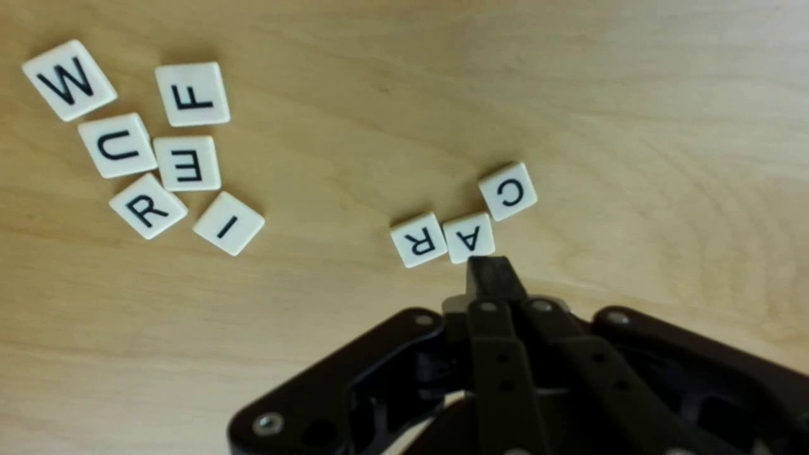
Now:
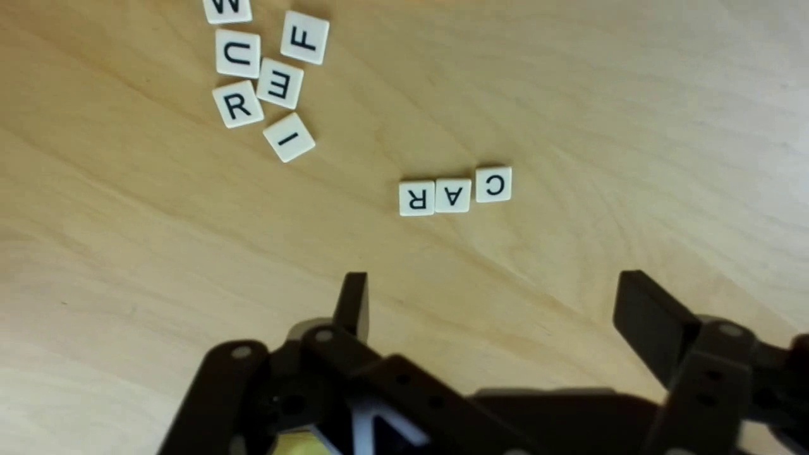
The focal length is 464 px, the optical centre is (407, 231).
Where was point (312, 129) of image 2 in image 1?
[253, 203]
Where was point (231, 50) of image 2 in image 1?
[108, 145]
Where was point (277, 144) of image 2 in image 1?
[216, 238]
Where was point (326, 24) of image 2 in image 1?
[213, 67]
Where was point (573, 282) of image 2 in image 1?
[655, 271]
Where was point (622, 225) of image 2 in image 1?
[699, 180]
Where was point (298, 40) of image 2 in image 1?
[186, 102]
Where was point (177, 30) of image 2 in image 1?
[34, 144]
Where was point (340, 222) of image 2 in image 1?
[335, 298]
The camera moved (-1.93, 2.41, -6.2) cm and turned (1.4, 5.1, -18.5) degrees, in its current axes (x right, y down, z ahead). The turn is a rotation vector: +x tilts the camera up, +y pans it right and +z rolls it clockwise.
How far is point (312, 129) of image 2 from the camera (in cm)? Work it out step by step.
Match in image 1: (253, 203)
Lens distortion: small
With the camera's turn undone = (253, 203) rotated by (-1.4, -5.1, 18.5) degrees = (223, 158)
Shift in x = 223 - 312 = -89 px
Pixels from centre = 223 - 407 = -184 px
Depth = (focal length * move right - pixels from centre * move ahead) / shift = (464 * (-1.93) - (-184) * (-6.2)) / (-89) = (-895.52 - 1140.8) / (-89) = -2036.32 / (-89) = 22.9 cm
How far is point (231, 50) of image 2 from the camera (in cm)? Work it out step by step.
Match in image 1: (108, 145)
Lens distortion: small
With the camera's turn undone = (108, 145) rotated by (-1.4, -5.1, 18.5) degrees = (93, 50)
Shift in x = 93 - 231 = -138 px
Pixels from centre = 93 - 407 = -314 px
Depth = (focal length * move right - pixels from centre * move ahead) / shift = (464 * (-1.93) - (-314) * (-6.2)) / (-138) = (-895.52 - 1946.8) / (-138) = -2842.32 / (-138) = 20.6 cm
